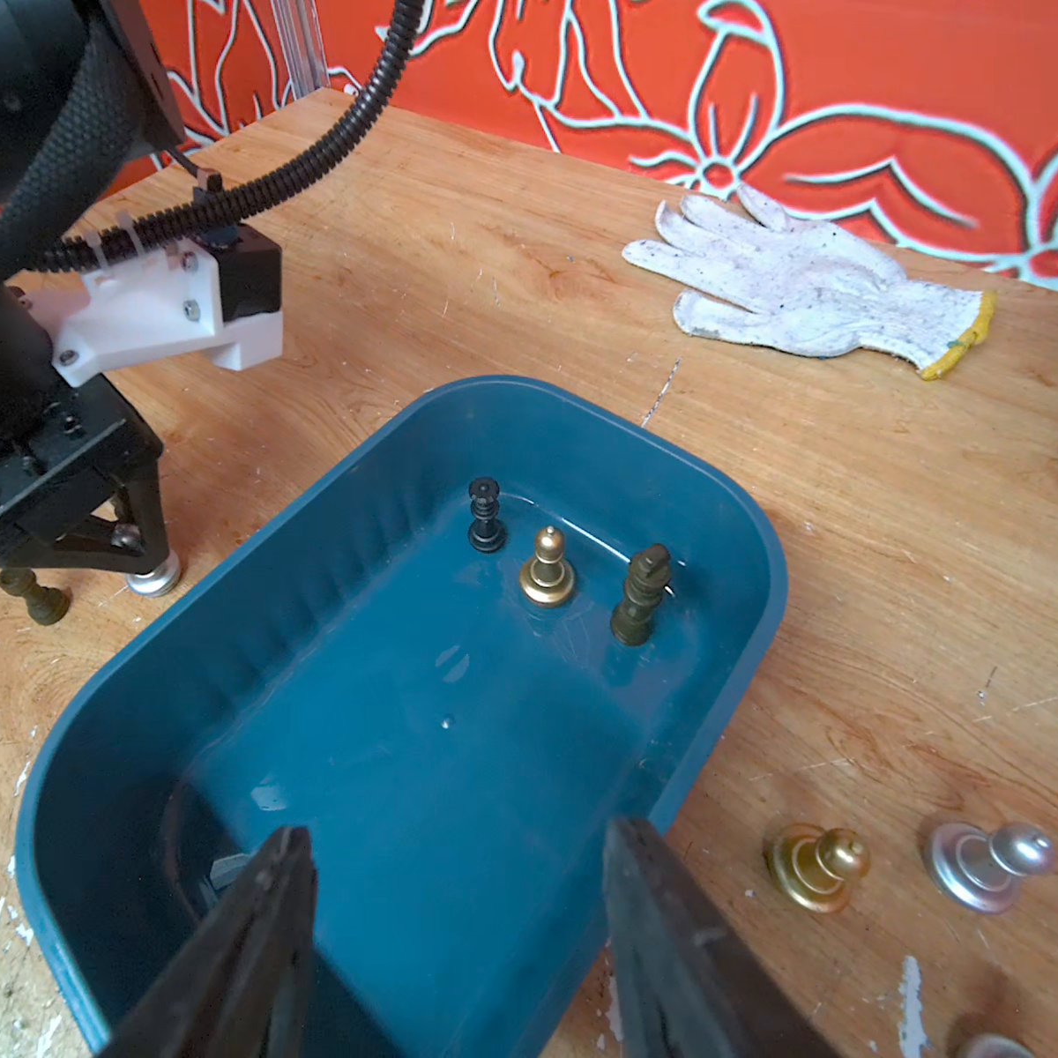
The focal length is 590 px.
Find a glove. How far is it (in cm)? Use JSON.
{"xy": [826, 295], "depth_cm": 37.0}
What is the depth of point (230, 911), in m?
0.073
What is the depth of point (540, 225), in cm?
48.3
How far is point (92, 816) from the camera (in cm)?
19.6
